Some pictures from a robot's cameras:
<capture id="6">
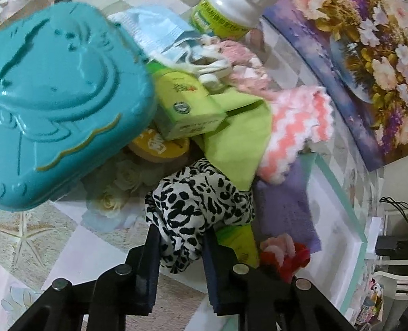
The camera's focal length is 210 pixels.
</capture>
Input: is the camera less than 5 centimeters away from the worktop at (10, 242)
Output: no
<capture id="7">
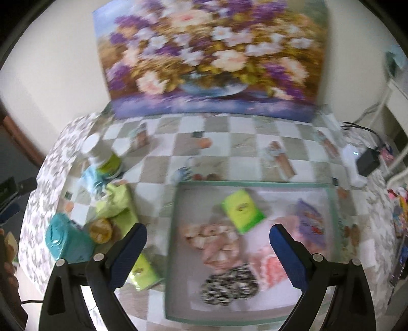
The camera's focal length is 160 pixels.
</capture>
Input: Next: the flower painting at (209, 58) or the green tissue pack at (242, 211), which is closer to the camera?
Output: the green tissue pack
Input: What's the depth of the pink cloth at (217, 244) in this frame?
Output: approximately 21.4 centimeters
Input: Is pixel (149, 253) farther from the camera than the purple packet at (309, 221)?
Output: yes
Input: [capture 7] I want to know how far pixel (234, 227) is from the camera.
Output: approximately 24.3 centimeters
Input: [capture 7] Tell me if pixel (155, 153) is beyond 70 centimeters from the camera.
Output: no
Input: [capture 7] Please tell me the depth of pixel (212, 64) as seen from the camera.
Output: approximately 29.2 centimeters
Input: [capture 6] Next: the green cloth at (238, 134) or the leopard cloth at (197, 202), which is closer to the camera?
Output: the leopard cloth
